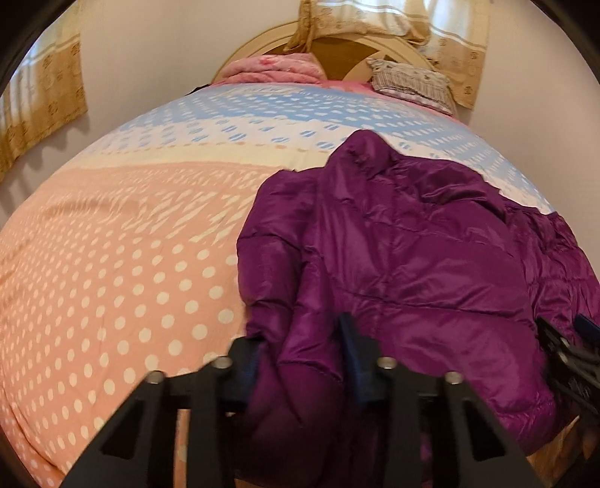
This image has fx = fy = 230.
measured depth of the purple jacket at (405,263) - 5.5 in
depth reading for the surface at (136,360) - 3.8 in
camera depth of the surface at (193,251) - 6.2 in
